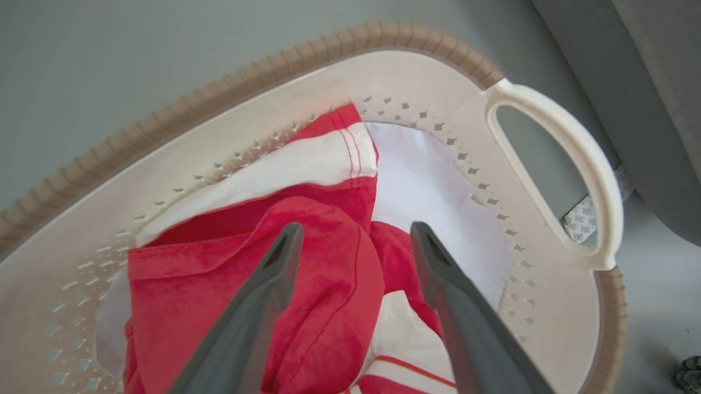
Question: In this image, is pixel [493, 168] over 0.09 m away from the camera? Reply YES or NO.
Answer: YES

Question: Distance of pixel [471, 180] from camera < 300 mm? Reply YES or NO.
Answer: YES

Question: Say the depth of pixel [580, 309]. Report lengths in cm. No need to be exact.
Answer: roughly 14 cm

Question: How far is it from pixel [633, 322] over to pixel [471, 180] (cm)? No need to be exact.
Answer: roughly 35 cm

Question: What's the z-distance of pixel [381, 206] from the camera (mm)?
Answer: roughly 211 mm

